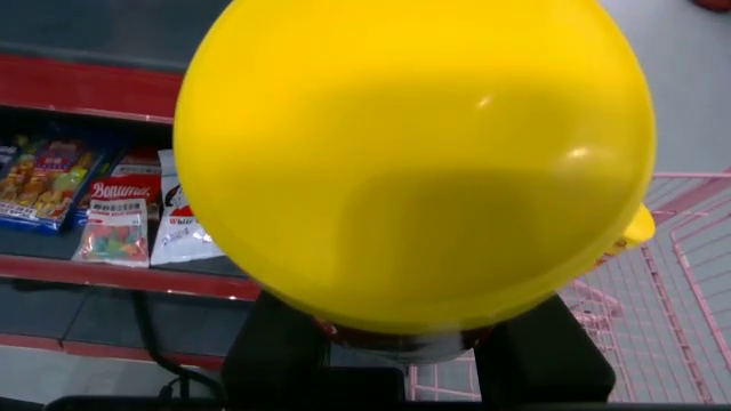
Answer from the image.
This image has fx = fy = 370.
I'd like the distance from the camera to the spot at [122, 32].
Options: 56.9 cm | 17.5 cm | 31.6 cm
31.6 cm
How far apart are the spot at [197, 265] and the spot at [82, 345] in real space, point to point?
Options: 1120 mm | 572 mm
572 mm
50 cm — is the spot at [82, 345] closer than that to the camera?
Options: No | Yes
No
